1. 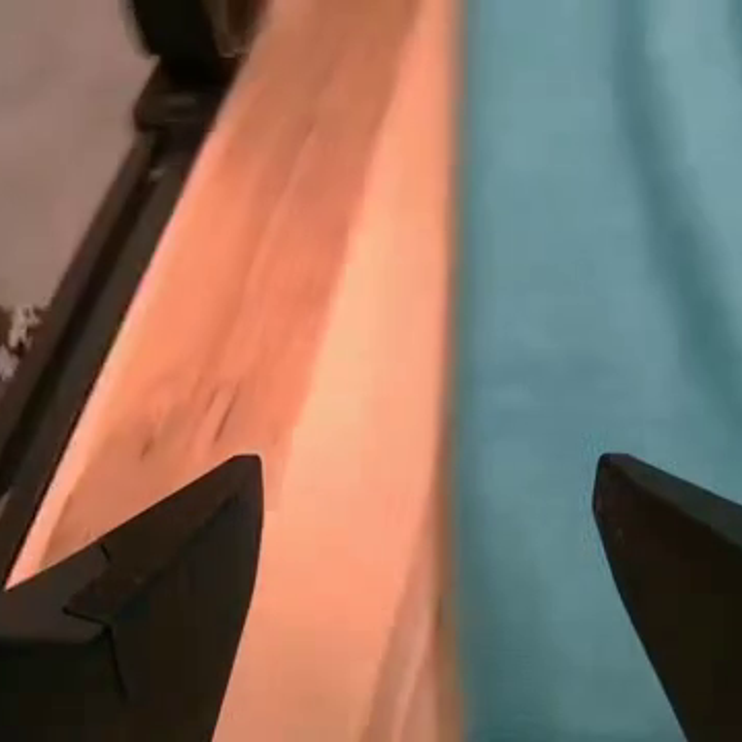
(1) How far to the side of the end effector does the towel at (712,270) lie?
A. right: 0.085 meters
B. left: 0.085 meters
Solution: A. right: 0.085 meters
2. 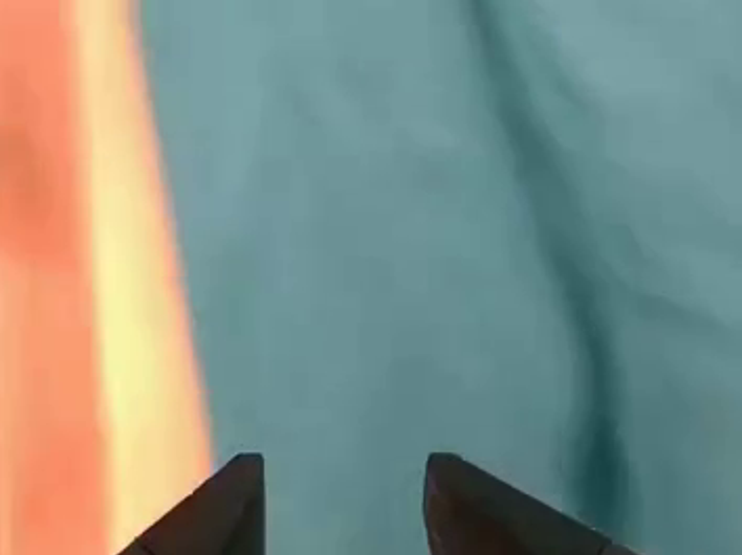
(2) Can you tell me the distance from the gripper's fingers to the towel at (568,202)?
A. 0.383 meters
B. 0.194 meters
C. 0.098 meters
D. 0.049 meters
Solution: C. 0.098 meters
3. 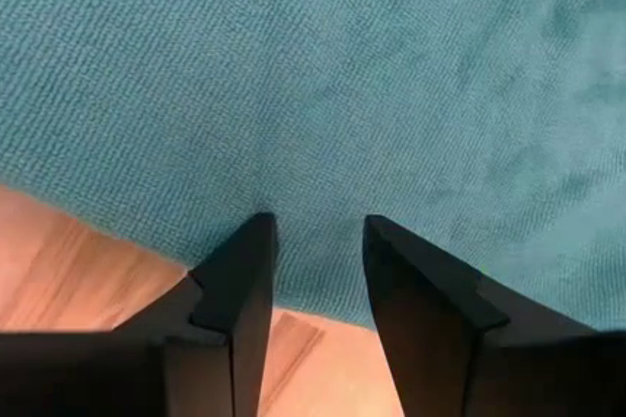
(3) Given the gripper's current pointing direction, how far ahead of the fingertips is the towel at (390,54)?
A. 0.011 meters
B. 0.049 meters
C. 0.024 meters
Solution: C. 0.024 meters
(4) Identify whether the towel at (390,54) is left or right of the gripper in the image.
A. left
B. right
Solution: B. right
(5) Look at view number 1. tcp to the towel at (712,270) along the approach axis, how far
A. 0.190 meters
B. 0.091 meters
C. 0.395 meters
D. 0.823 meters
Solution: B. 0.091 meters
